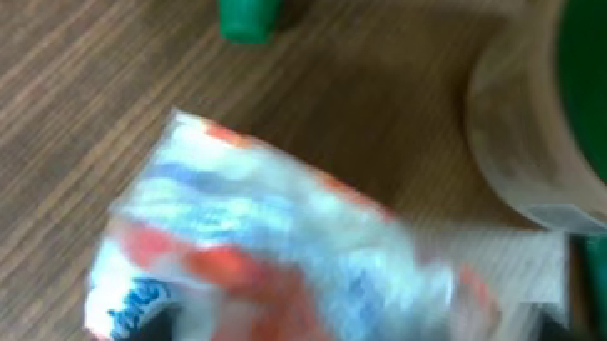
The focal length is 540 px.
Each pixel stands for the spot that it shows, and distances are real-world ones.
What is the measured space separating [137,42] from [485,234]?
0.359 feet

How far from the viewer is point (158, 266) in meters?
0.105

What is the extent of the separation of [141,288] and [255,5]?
6.7cm

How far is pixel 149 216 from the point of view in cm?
10.9

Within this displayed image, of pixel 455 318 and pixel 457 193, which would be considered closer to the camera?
pixel 455 318

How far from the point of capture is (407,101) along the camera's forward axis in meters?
0.155

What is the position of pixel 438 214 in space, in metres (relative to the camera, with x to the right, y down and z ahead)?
(0.038, 0.012, 0.151)

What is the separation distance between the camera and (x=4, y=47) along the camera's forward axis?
142 mm

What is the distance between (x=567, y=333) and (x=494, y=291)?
0.236 feet

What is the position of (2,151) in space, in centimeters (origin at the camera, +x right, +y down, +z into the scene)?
(-7.2, -0.5, 13.8)

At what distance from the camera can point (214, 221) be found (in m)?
0.108

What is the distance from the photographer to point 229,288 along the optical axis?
10.5 centimetres

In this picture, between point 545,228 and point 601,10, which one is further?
point 545,228

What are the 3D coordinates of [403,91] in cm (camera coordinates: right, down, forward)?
(2.9, -2.3, 15.5)

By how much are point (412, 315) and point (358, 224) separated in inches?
0.88

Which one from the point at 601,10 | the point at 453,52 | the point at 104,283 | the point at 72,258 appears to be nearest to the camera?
the point at 601,10

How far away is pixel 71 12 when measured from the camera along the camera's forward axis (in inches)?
5.73

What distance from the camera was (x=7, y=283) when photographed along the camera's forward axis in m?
0.134

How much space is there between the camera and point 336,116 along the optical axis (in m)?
0.151

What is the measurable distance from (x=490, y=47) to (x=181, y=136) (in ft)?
0.267

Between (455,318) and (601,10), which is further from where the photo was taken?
(455,318)

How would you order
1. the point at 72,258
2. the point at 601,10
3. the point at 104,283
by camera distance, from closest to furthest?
the point at 601,10, the point at 104,283, the point at 72,258
